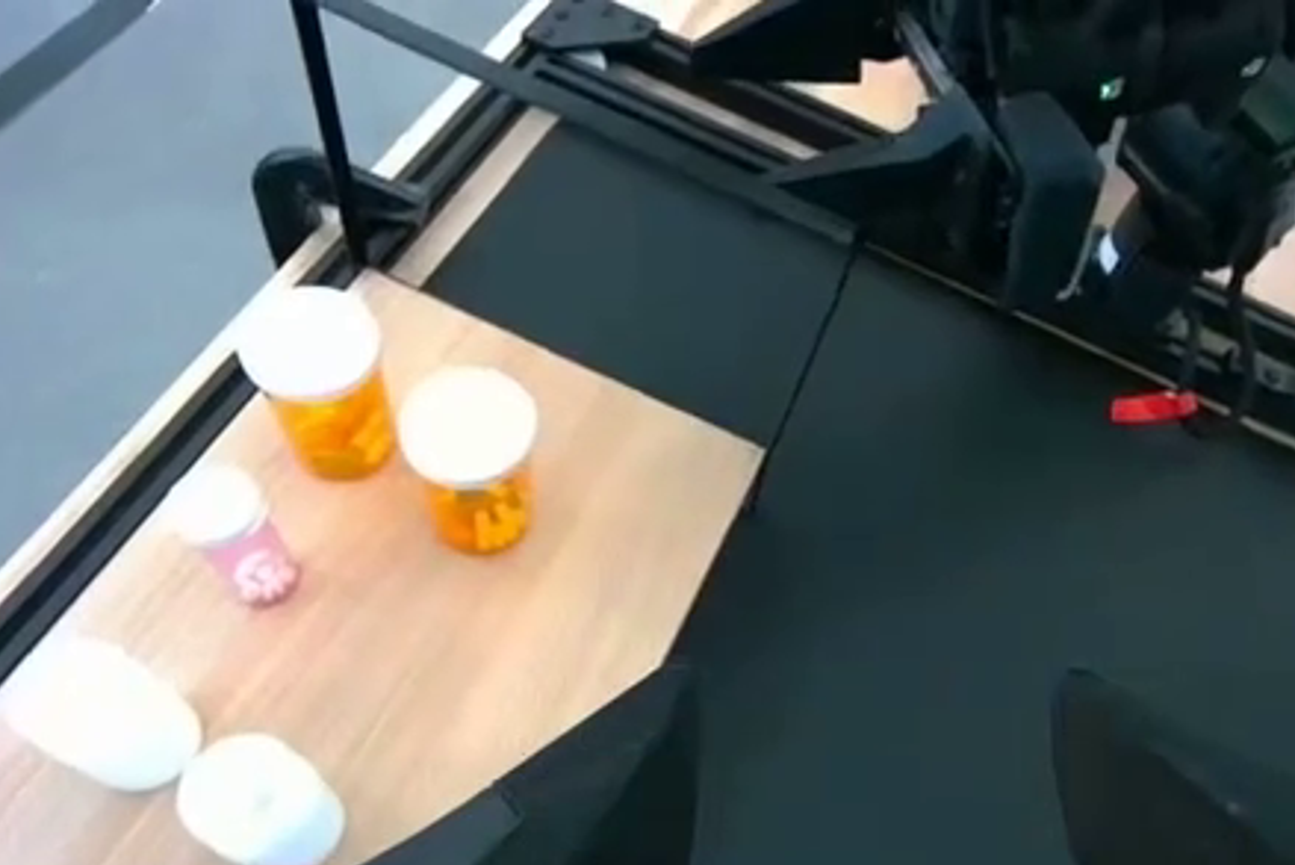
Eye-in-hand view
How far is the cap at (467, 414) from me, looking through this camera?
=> 32.5 centimeters.
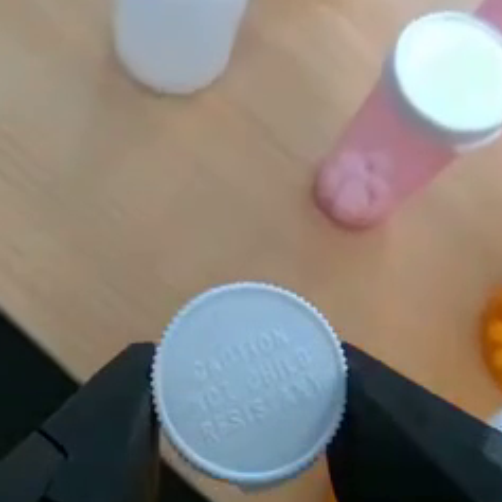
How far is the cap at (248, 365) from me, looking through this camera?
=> 9.2 centimeters.
